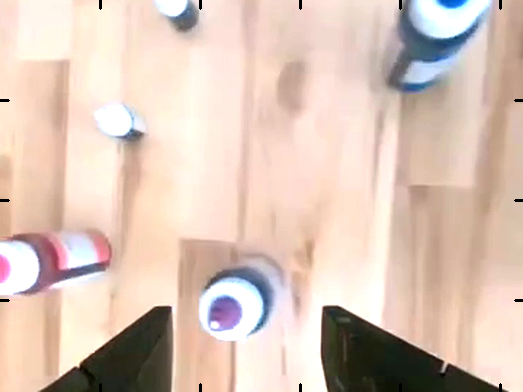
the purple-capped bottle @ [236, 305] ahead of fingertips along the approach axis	88 millimetres
